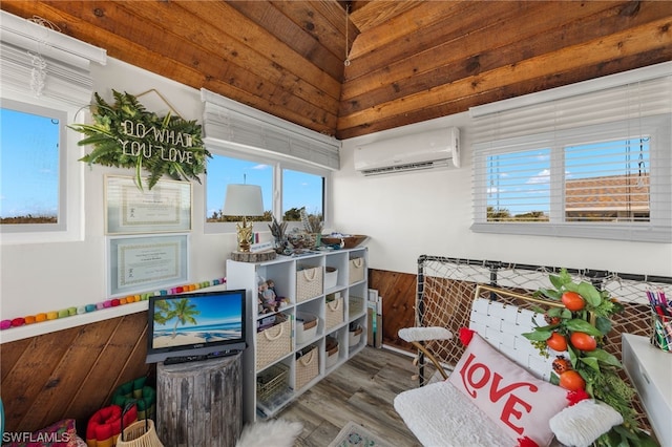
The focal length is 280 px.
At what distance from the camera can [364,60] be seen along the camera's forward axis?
2.22 meters

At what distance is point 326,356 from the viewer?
2320 millimetres

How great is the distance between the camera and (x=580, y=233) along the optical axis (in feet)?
6.00

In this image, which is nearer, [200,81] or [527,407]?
[527,407]

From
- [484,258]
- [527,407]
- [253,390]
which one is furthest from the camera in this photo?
[484,258]

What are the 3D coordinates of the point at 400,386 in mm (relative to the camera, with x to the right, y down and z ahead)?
(505, 1276, 2154)

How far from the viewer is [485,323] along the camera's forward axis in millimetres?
1692

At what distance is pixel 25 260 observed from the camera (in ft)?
4.22

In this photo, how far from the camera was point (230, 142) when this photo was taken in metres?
2.01

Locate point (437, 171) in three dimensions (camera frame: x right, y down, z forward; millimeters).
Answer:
(888, -455, 2416)

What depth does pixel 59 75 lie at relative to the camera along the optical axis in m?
1.34

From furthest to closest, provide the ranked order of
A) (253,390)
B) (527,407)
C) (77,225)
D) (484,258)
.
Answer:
(484,258) → (253,390) → (77,225) → (527,407)

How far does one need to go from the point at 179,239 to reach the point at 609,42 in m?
2.88

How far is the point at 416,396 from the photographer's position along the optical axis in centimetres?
145

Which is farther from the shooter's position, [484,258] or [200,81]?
[484,258]

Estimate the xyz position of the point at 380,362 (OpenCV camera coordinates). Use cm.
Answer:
(41, 127, 251)

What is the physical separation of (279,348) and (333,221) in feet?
5.02

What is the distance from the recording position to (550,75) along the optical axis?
6.00ft

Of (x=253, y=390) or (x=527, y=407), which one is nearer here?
(x=527, y=407)

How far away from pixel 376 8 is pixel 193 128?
146 cm

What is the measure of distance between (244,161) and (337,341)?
180cm

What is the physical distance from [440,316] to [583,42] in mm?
2135

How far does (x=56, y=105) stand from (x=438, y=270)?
2722 mm
